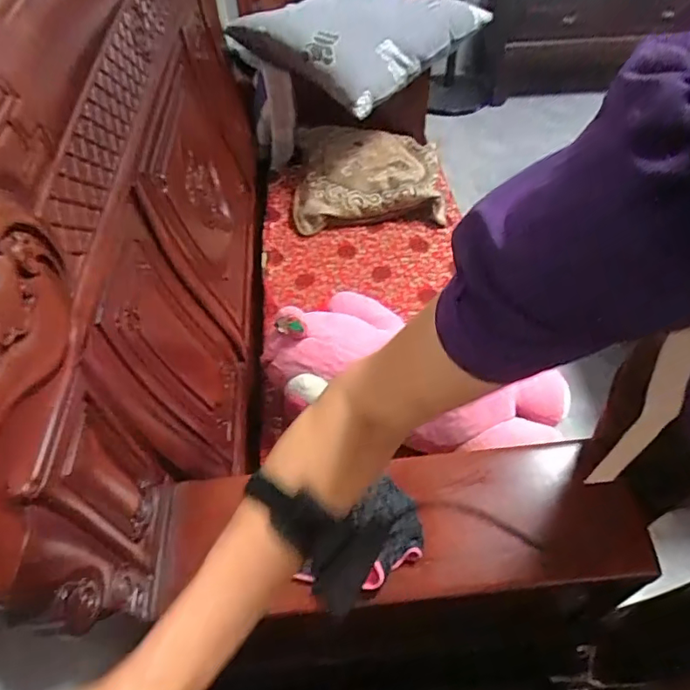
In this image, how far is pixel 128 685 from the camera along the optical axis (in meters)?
0.294

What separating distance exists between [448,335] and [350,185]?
1.129 metres

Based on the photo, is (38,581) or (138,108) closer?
(38,581)

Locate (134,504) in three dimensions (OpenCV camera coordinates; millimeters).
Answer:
(-233, 177, 579)

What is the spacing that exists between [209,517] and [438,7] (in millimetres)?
1319

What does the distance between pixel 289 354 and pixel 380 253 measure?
497 millimetres

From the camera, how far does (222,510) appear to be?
0.682 meters

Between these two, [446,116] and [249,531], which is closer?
[249,531]

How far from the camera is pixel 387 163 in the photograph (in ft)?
4.621

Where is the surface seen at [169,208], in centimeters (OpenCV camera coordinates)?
(-28.9, -22.6, 86.3)

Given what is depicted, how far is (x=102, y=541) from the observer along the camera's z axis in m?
0.502

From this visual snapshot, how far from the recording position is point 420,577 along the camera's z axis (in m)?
0.598

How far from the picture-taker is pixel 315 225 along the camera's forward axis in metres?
1.366

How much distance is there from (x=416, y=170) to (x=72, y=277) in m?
1.090

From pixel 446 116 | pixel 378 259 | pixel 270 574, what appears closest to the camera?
pixel 270 574

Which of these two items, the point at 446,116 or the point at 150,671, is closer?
the point at 150,671

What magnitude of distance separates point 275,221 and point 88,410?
98.6 centimetres

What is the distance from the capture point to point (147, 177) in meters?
0.745

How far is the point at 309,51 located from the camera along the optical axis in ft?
4.089

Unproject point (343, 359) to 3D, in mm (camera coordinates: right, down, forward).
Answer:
(-2, 25, 895)

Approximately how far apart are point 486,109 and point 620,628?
90.94 inches

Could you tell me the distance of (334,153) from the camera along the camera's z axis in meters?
1.408

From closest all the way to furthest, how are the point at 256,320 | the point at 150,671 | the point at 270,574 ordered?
the point at 150,671
the point at 270,574
the point at 256,320
